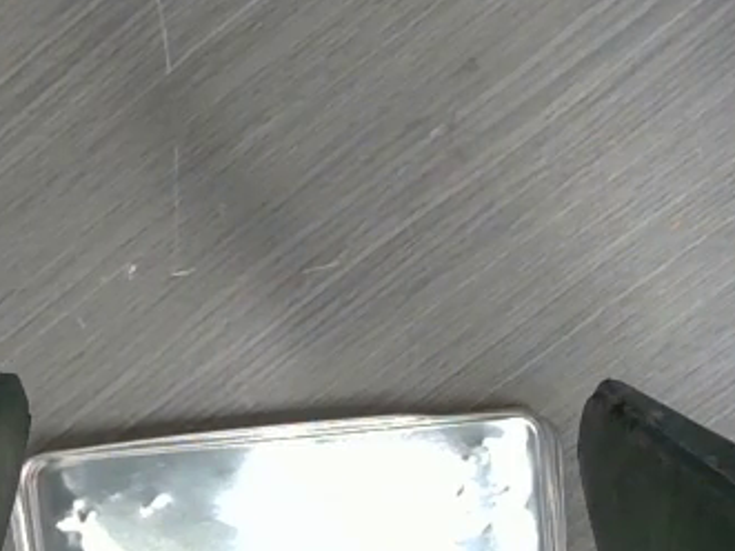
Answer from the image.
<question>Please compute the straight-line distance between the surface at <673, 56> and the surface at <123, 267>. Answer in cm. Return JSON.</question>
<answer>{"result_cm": 20.0}</answer>
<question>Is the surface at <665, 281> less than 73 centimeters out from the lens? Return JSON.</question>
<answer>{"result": true}</answer>
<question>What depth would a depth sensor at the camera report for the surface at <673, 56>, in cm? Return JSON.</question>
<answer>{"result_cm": 32.8}</answer>
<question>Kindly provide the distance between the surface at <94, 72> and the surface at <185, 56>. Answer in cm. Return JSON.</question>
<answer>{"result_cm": 3.1}</answer>
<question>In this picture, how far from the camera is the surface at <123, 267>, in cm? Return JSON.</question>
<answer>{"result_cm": 33.1}</answer>
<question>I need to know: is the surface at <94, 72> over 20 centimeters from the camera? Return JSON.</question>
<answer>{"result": true}</answer>
